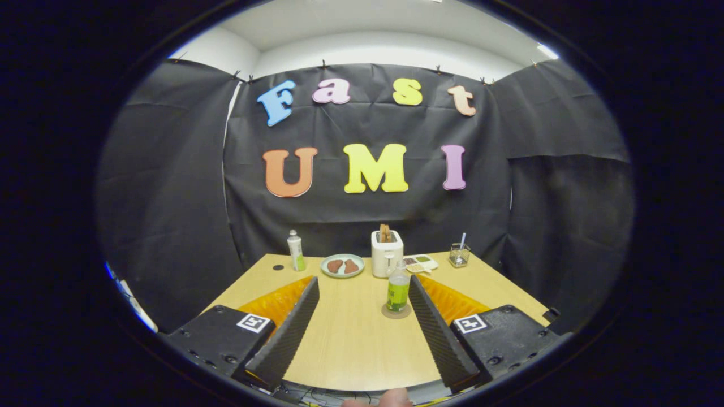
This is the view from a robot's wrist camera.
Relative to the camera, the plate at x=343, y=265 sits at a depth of 765 mm.
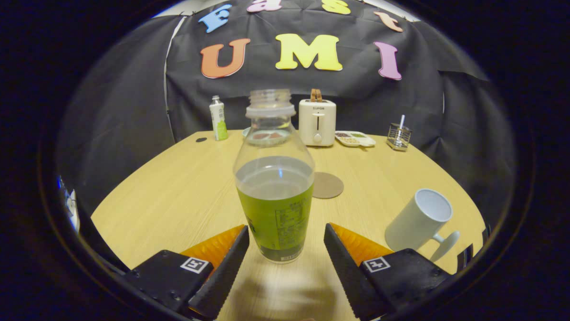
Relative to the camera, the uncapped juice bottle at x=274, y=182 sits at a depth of 95 mm.
